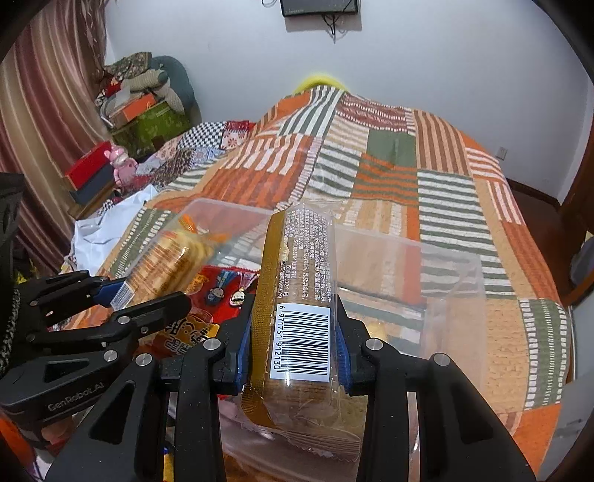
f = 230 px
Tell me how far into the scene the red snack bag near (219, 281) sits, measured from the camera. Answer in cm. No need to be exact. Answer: about 19 cm
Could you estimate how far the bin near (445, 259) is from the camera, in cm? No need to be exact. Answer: about 23 cm
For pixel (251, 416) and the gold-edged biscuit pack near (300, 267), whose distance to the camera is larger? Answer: the gold-edged biscuit pack near (300, 267)
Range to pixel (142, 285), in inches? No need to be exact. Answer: about 5 in
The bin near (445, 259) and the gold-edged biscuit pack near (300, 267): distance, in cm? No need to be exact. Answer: about 23 cm
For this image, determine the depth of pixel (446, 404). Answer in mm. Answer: about 44 mm
